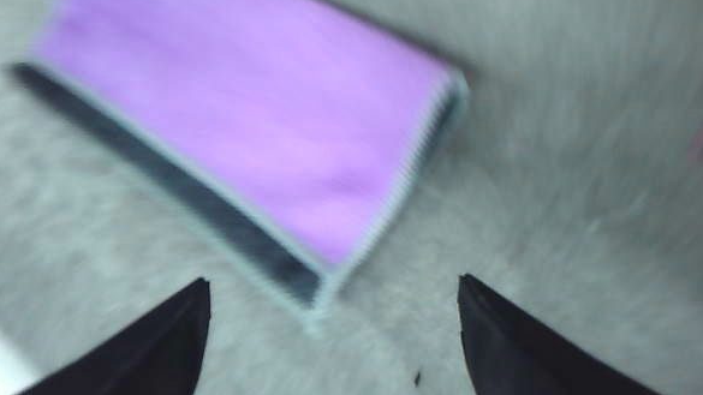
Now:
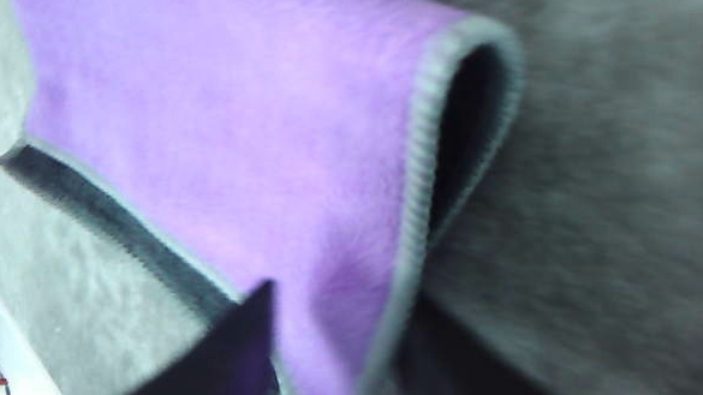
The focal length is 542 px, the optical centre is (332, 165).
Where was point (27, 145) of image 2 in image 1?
[25, 64]
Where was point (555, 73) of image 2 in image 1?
[474, 102]
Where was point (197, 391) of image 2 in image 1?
on the gripper
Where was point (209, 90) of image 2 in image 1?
[256, 62]
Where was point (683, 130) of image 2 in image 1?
[522, 136]
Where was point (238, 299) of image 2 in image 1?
[239, 204]
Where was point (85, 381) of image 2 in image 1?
[6, 277]
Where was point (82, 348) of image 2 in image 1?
[11, 248]
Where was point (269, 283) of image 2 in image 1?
on the gripper
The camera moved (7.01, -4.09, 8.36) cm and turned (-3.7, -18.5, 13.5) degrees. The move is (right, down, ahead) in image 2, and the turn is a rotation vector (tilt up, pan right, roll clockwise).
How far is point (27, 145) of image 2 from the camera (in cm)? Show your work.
Match in image 1: (25, 64)
Lens distortion: small
With the camera's turn undone = (25, 64) rotated by (3.7, 18.5, -13.5) degrees = (207, 89)
Disparity in x = 207 - 27 = 180 px
Pixels from centre = 207 - 332 = -125 px
Depth = (focal length * move right - pixels from centre * move ahead) / disparity = (542 * 7.01 - (-125) * 8.36) / 180 = (3799.42 - (-1045)) / 180 = 4844.42 / 180 = 26.9 cm
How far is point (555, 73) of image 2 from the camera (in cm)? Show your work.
Match in image 1: (474, 102)
Lens distortion: small
With the camera's turn undone = (474, 102) rotated by (3.7, 18.5, -13.5) degrees = (660, -6)
Disparity in x = 660 - 555 = 105 px
Pixels from centre = 660 - 332 = 328 px
Depth = (focal length * move right - pixels from centre * move ahead) / disparity = (542 * 7.01 - 328 * 8.36) / 105 = (3799.42 - 2742.08) / 105 = 1057.34 / 105 = 10.1 cm
